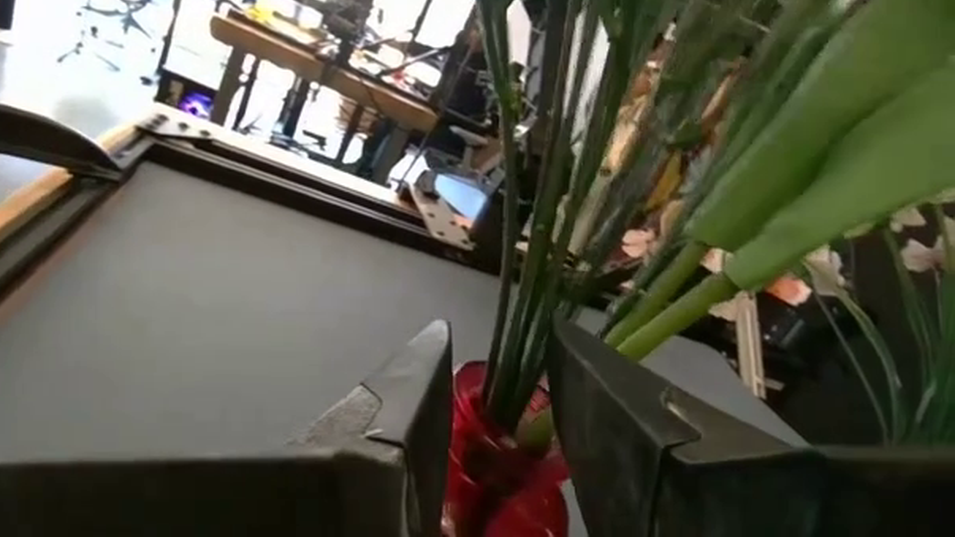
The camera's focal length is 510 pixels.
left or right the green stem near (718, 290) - Right
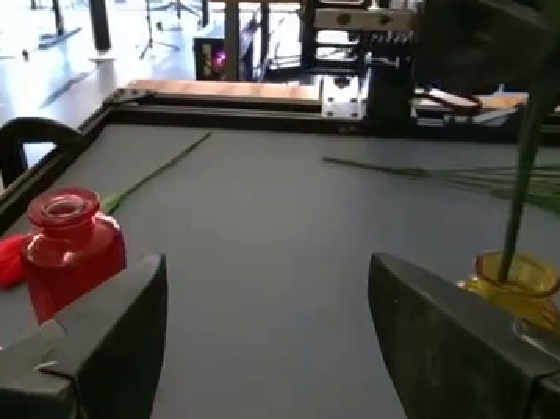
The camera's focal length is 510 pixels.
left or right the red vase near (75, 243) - Left
